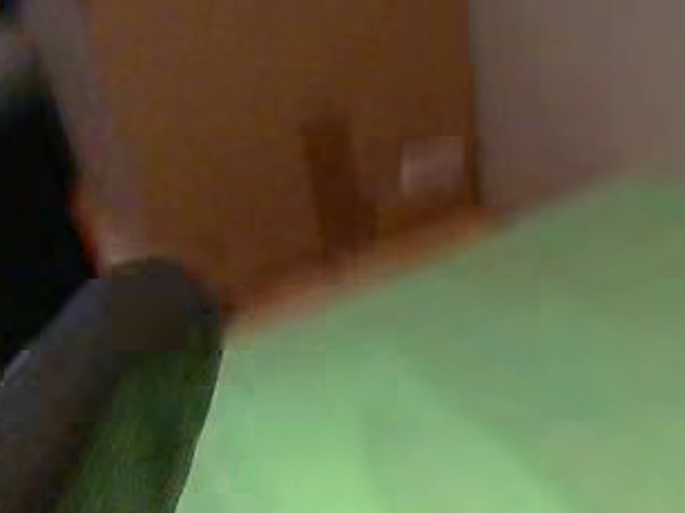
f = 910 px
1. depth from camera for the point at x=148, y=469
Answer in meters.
0.08 metres
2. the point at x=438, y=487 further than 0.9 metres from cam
no
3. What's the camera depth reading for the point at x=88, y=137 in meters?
0.82 metres
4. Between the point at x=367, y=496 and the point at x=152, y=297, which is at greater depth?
the point at x=367, y=496
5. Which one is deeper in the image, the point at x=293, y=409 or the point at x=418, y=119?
the point at x=418, y=119
